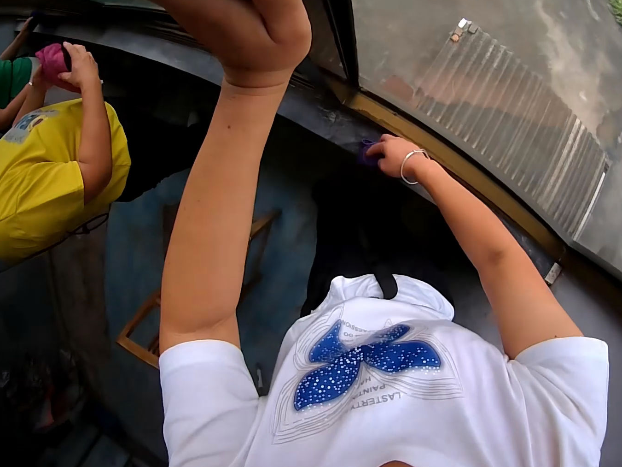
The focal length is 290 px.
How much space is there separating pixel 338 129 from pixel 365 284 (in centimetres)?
32.9

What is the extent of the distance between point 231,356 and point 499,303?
29.1 cm

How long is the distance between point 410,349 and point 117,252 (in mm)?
2121

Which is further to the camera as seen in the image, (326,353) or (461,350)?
(326,353)

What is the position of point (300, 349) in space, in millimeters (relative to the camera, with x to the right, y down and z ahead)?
(-14, 129, 301)

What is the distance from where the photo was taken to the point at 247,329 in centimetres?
160.7

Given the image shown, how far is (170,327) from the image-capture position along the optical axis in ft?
0.68

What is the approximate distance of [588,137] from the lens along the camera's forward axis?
3347 mm

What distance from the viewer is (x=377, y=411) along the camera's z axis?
0.617 feet

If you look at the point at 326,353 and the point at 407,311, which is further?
the point at 407,311

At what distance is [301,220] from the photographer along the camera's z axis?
4.770ft

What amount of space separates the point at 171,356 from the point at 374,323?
0.899 ft

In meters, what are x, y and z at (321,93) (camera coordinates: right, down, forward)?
(0.017, -0.302, 0.562)

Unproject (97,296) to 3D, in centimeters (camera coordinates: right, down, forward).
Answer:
(-183.2, 50.6, 186.0)

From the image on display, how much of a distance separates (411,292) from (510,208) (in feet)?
1.08

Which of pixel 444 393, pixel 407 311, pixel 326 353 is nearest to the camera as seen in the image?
pixel 444 393

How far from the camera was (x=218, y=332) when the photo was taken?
22.5 centimetres

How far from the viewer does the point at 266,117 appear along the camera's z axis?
0.591ft

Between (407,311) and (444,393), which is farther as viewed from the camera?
(407,311)

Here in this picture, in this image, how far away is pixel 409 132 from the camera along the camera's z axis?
537 millimetres

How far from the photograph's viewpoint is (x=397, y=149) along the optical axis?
465mm

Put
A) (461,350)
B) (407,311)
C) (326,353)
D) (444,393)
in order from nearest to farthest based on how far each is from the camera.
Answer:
(444,393)
(461,350)
(326,353)
(407,311)

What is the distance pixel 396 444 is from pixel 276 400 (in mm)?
120
